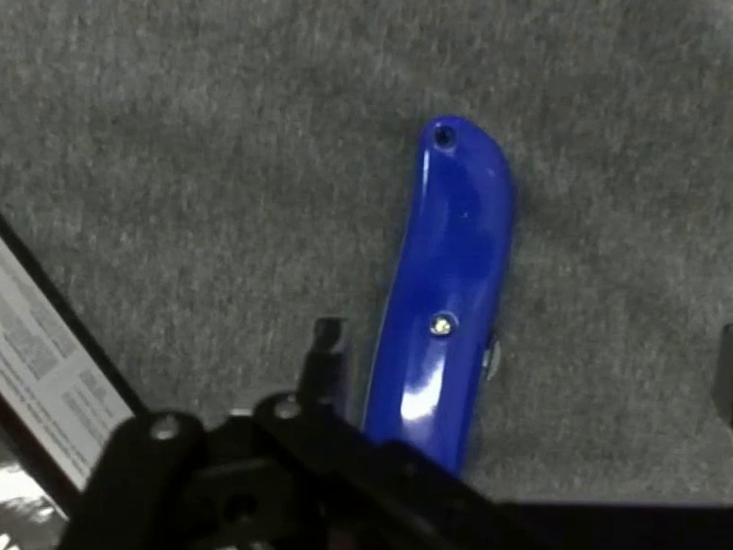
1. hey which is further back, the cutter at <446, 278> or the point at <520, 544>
The cutter at <446, 278>.
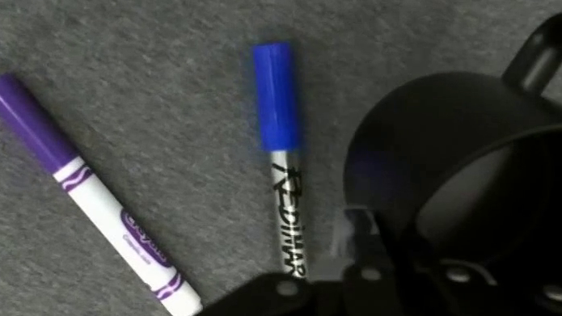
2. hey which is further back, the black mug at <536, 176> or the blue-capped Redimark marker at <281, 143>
The blue-capped Redimark marker.
